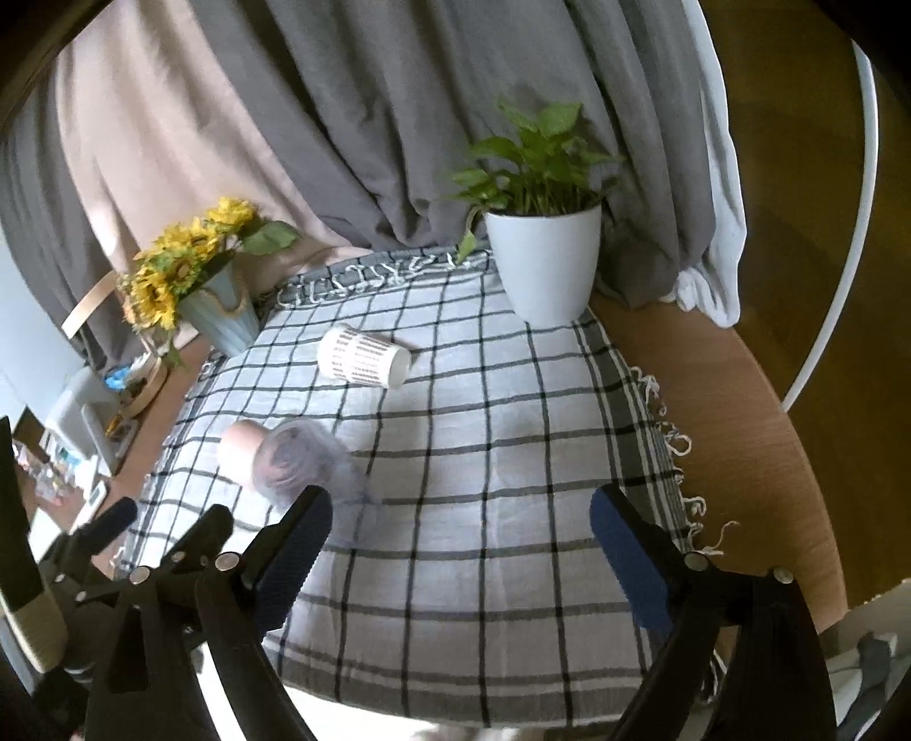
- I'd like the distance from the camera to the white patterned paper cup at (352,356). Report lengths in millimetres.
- 385 millimetres
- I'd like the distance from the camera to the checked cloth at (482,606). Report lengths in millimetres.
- 232 millimetres
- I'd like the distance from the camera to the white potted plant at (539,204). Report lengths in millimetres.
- 350 millimetres
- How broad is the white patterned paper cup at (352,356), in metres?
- 0.058 metres
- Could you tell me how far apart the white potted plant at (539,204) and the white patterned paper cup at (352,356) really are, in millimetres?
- 275 millimetres
